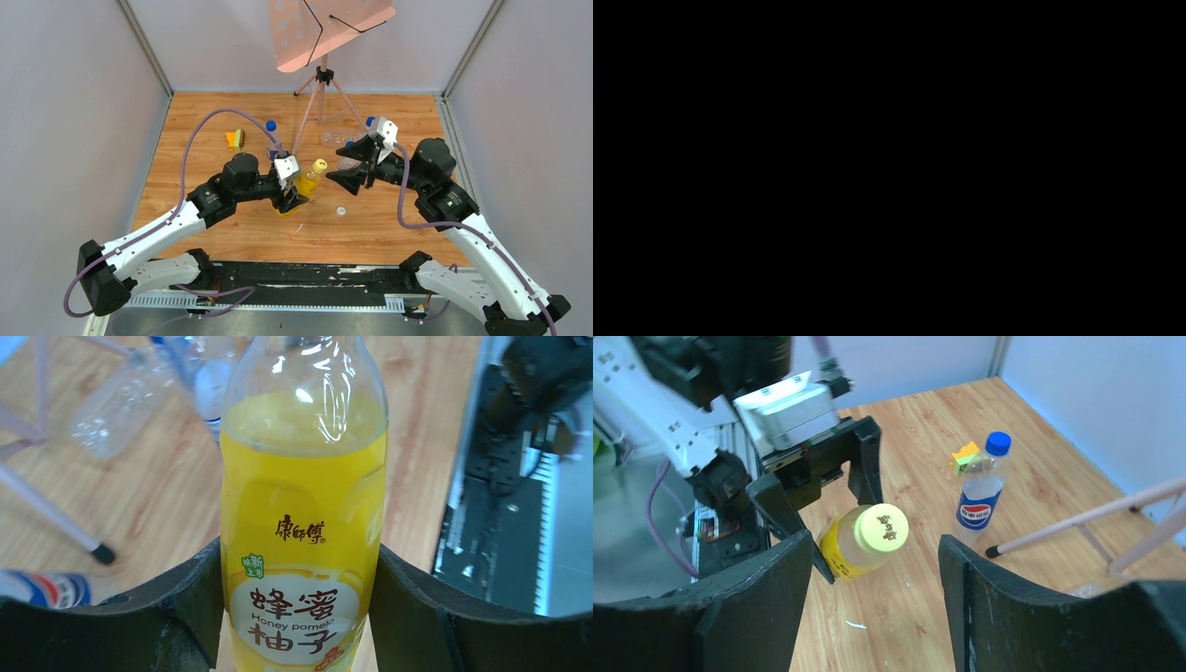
Prompt: What distance is there between the point at <220, 650> and the yellow bottle seen at <304, 476>?
(A) 159 mm
(B) 448 mm
(C) 317 mm
(D) 224 mm
Response: C

Prompt: How far is the point at <149, 588> located from the point at <100, 456>?
(A) 738 mm
(B) 374 mm
Response: B

Prompt: How far is the point at <119, 379> to the point at <153, 655>?
(A) 759 mm
(B) 436 mm
Response: B

Prompt: Depth order question: does the yellow bottle seen at <304, 476> come after the point at <119, 379> going away from the camera?
(A) Yes
(B) No
Response: B

